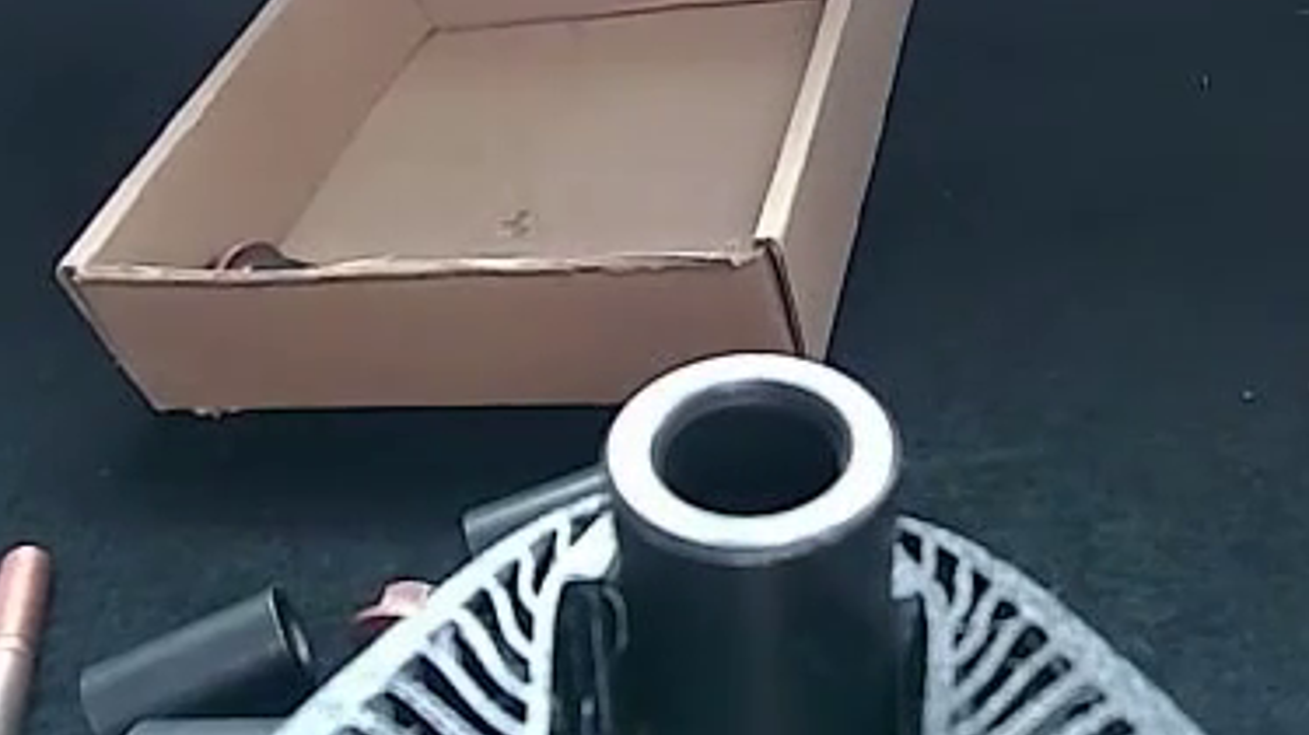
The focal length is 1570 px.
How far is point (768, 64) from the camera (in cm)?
39.7
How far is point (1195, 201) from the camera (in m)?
0.33
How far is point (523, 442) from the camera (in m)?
0.31
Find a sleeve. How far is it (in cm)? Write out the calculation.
Position in the image: (750, 691)
Opposite edges: (624, 625), (900, 620)
Size in the image = sqrt((900 - 624)**2 + (625 - 620)**2) = 276 px
Physical size ~ 2.0 cm
Depth = focal length * physical size / size in the image = 1570 * 2.0 / 276 = 11.4 cm
